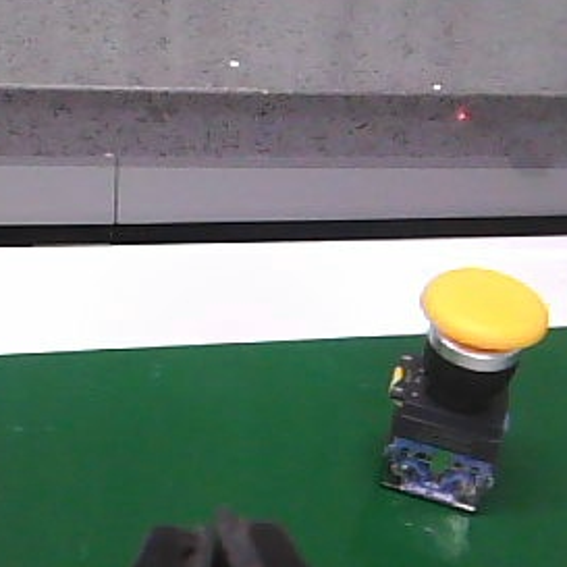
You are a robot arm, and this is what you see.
**Question:** The yellow button @ (480, 308): how wide? Give it in cm. Just the number.
**Answer:** 3.9

**Question:** What is the distance between the camera and the yellow button @ (480, 308)? Give it in cm. Just the number.
**Answer:** 32.3

